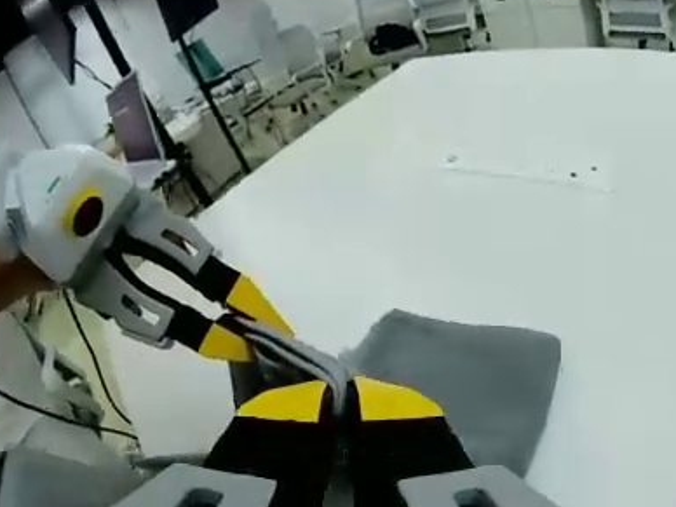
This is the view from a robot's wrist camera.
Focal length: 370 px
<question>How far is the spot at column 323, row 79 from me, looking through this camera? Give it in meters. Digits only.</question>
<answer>3.06</answer>
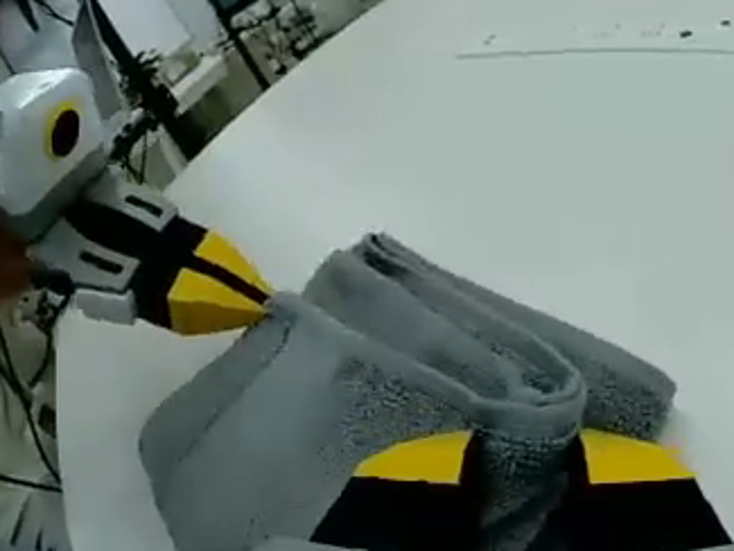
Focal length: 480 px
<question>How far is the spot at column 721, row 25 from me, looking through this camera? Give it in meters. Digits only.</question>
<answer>0.23</answer>
